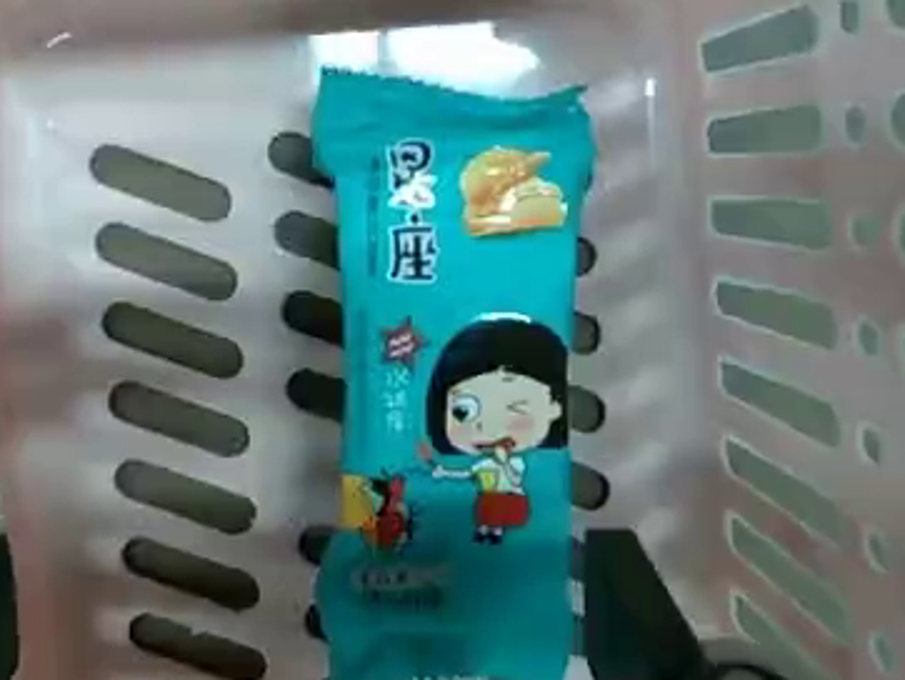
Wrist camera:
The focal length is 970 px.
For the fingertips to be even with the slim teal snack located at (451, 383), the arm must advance 3.4cm.
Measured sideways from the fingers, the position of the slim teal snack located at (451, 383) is 2.6cm to the right.
